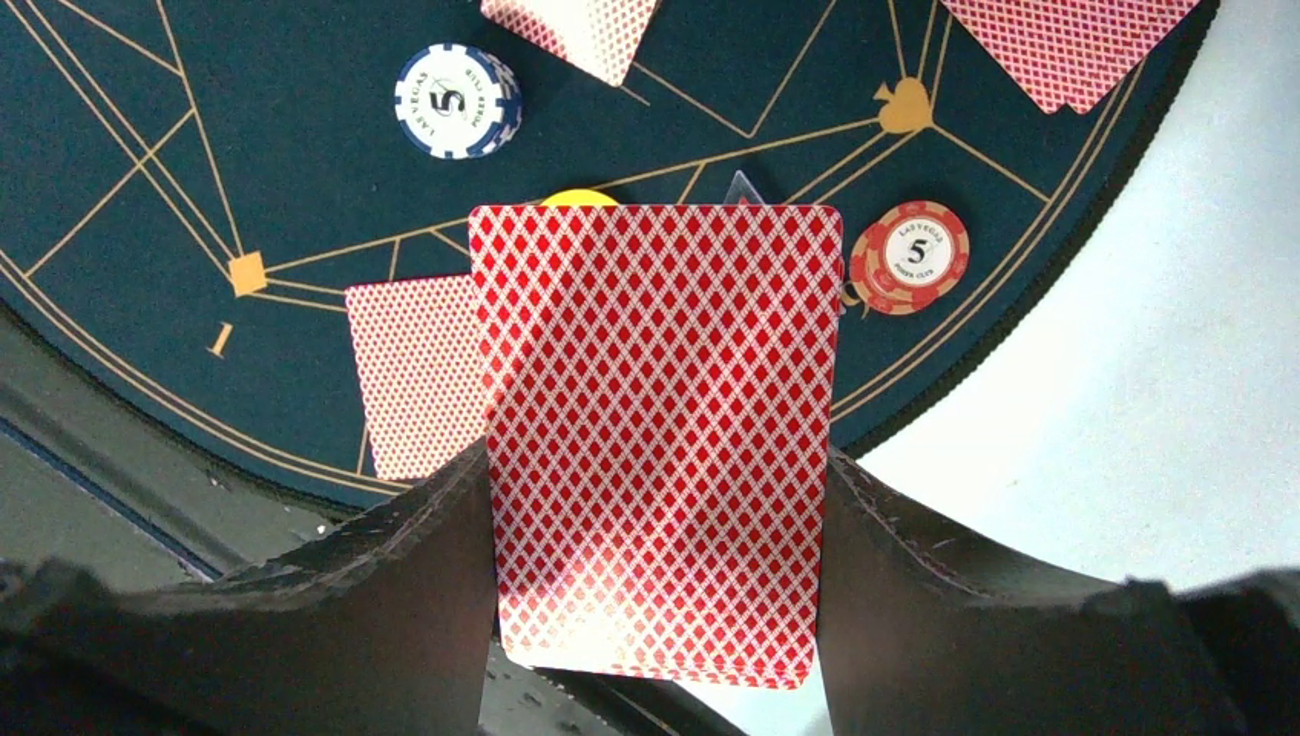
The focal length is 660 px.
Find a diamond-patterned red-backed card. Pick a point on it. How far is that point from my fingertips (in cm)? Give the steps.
Where the fingertips would meet: pixel (652, 448), depth ≈ 14.9 cm
Diamond-patterned red-backed card: pixel (656, 313), depth ≈ 11.5 cm
Forward = object depth − fingertip depth = 11.5 − 14.9 = -3.4 cm
Right of the fingertips ≈ 0.1 cm
Down from the fingertips ≈ -2.7 cm
Straight-line distance = √(forward² + right² + down²) = √((-3.4)² + 0.1² + (-2.7)²) = 4.3 cm
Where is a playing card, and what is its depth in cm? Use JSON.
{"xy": [413, 318], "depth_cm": 28.7}
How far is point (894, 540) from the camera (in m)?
0.087
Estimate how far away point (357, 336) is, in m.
0.289
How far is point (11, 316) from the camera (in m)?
0.295
